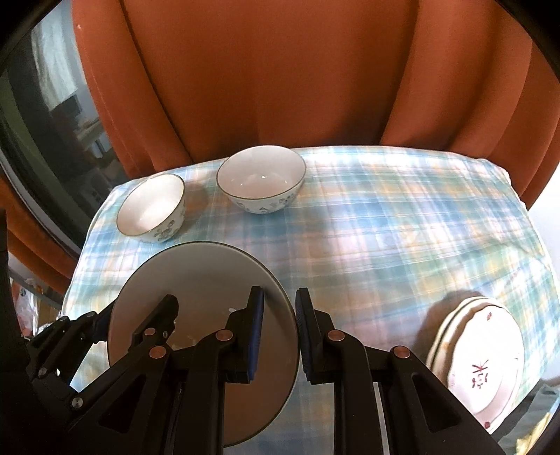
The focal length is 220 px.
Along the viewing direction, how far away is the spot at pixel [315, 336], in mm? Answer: About 80 millimeters.
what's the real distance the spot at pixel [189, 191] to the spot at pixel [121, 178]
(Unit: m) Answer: That's roughly 1.732 meters.
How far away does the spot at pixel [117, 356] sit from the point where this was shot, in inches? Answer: It's roughly 3.7 inches from the lens.
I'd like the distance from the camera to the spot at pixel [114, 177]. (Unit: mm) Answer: 1457 millimeters from the camera.
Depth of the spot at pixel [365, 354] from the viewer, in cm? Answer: I'd say 6.6 centimeters.
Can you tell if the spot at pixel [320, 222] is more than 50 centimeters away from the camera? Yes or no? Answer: No
